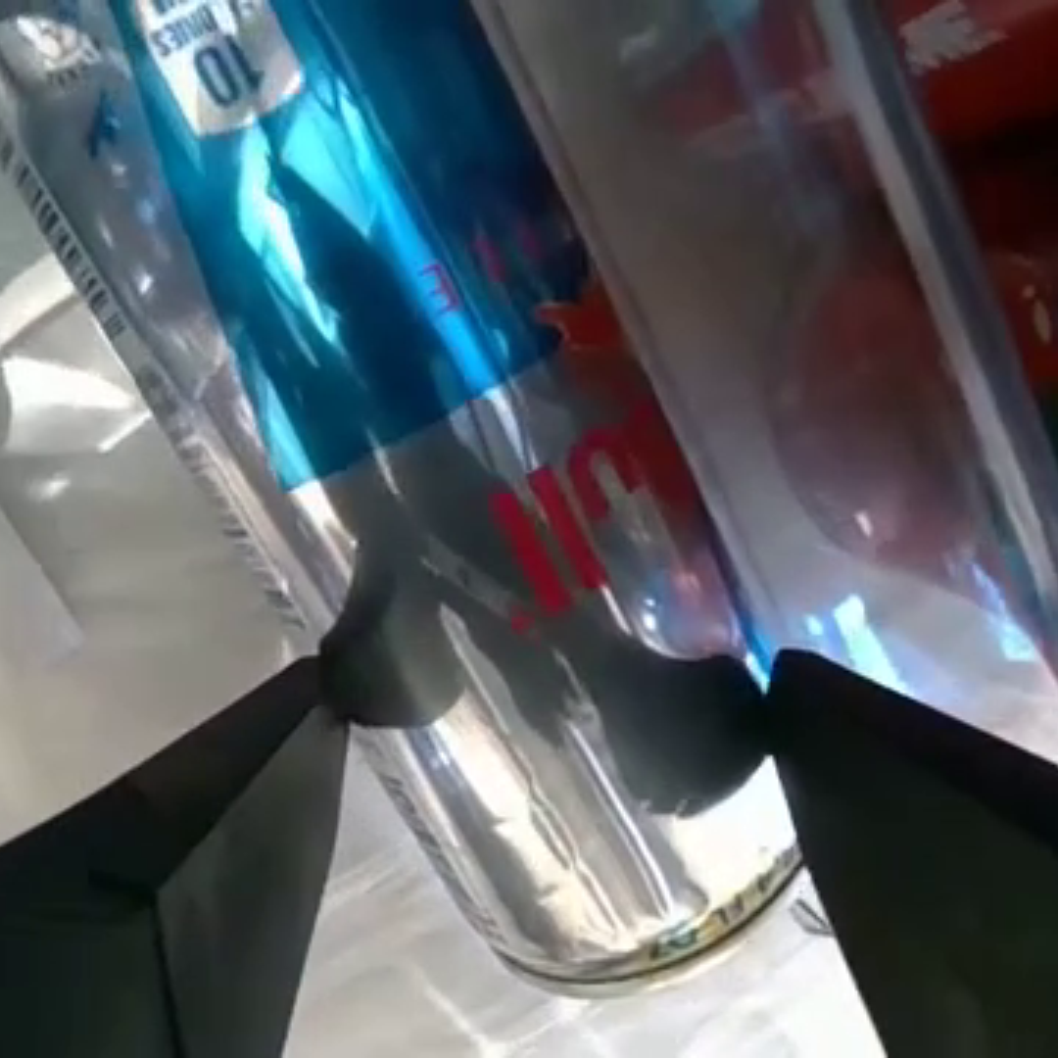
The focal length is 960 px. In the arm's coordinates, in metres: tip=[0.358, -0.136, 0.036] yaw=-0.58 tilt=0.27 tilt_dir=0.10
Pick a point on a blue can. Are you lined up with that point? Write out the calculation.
Blue can: pixel (495, 501)
Spot straight below the gripper: (573, 696)
Gap right in the image ~ -0.013 m
Gap up in the image ~ 0.025 m
Image right, in the arm's axes = (cos(yaw), sin(yaw)) = (cos(-0.58), sin(-0.58)) = (0.836, -0.548)
Image up, in the arm's axes = (-sin(yaw), cos(yaw)) = (0.548, 0.836)
Move = gap right * image right + gap up * image up = -0.013 * (0.836, -0.548) + 0.025 * (0.548, 0.836) = (0.003, 0.028) m
New position = tip + move = (0.358, -0.136) + (0.003, 0.028) = (0.361, -0.108) m
Distance to move = sqrt(0.003**2 + 0.028**2) = 0.028 m
Lined up (within 0.02 m)? 0.028 >= 0.02, so no
